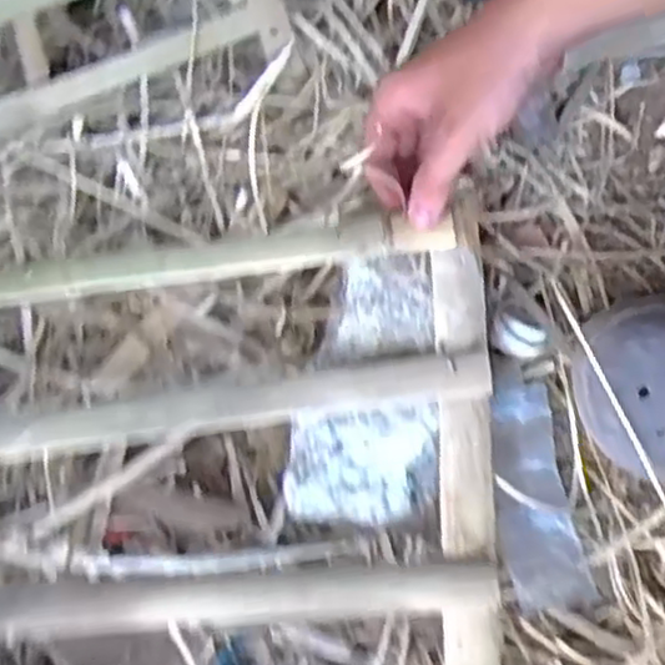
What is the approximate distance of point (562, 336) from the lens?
520mm

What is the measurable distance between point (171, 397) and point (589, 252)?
10.73 inches

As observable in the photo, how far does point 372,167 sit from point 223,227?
118 millimetres

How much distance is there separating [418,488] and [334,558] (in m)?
0.070

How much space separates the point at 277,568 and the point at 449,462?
0.122 m

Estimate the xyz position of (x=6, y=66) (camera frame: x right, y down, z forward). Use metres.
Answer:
(-0.203, -0.167, 0.554)

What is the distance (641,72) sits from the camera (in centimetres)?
56.1

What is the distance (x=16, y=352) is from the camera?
504mm

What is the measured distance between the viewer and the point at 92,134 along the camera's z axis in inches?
20.13

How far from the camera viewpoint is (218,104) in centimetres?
52.0

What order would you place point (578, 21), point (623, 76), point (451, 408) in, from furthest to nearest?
point (623, 76), point (451, 408), point (578, 21)

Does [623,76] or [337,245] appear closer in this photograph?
[337,245]

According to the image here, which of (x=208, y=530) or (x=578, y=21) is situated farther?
(x=208, y=530)

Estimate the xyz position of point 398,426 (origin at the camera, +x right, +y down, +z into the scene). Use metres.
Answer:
(0.036, 0.050, 0.464)

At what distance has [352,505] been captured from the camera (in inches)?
18.26

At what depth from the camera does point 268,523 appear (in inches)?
19.93

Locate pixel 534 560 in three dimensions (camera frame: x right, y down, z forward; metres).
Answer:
(0.119, 0.134, 0.506)

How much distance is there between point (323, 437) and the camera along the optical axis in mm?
469

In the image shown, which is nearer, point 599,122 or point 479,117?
point 479,117

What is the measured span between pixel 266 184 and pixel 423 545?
0.771 feet

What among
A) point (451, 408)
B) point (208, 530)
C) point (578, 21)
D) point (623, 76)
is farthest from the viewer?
point (623, 76)

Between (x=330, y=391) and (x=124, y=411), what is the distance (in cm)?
10.7

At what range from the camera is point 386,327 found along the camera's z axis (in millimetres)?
475
